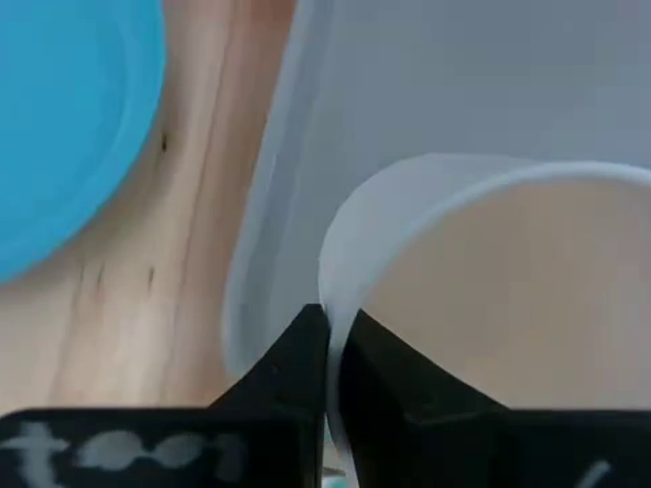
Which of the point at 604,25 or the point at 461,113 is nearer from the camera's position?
the point at 461,113

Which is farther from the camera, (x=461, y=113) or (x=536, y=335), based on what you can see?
(x=461, y=113)

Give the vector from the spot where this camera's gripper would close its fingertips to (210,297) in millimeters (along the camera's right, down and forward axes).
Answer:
(-63, 8, 117)

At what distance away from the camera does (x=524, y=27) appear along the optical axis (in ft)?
0.927

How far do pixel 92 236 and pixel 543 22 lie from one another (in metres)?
0.299

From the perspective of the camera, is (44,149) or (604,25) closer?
(44,149)

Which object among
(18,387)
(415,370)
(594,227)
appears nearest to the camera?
(415,370)

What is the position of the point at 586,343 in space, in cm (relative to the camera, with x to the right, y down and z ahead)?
(7.8, 3.0, 13.5)

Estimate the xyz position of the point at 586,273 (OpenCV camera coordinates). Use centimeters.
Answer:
(7.6, 0.8, 13.2)

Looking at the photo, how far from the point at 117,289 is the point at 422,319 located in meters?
0.160

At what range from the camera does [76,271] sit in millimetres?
220

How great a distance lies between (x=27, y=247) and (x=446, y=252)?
0.194 metres

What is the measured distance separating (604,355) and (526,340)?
0.80 inches

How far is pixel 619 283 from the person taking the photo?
129 mm

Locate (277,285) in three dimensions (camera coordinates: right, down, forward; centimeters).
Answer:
(-2.5, 2.1, 22.7)

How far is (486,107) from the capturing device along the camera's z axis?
10.55 inches

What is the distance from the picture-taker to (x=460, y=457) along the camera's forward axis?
4.6cm

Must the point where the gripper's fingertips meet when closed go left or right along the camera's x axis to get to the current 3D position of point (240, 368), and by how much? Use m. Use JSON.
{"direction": "left", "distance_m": 0.043}

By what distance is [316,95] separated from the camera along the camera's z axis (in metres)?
0.252

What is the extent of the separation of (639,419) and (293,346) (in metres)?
0.053

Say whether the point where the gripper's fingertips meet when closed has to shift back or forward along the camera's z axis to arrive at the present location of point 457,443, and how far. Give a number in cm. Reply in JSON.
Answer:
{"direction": "back", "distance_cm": 6.3}

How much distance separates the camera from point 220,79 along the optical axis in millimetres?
251

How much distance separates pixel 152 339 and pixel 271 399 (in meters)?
0.179

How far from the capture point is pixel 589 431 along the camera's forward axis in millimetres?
37

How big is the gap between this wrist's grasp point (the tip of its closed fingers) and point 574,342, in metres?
0.078

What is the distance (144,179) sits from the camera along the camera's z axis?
234 mm

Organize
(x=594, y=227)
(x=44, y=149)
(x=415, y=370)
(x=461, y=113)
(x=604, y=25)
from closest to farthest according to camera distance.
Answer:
(x=415, y=370) < (x=594, y=227) < (x=44, y=149) < (x=461, y=113) < (x=604, y=25)
